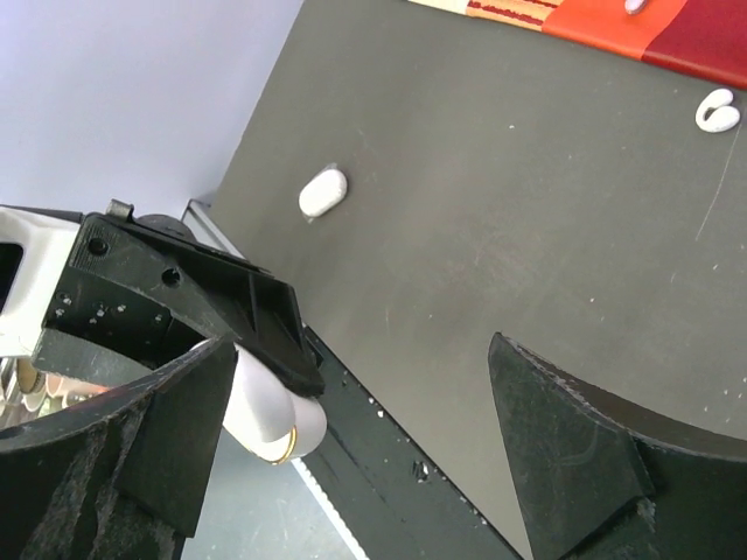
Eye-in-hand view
(1) What is the maximum extent of the small white nub near (325, 189)? Reply in plain English.
Solution: Roughly 66 mm at its longest.
(2) What distance is the earbud near (725, 117) from the camera at? Reply in plain English.
Solution: 298 mm, roughly.
(3) The small white nub near (325, 189) from the earbud near (725, 117), distance? Reply in plain English.
Solution: roughly 359 mm
(4) Could you estimate how far the small white nub near (325, 189) is from the camera? Reply in plain English.
Solution: 515 mm.
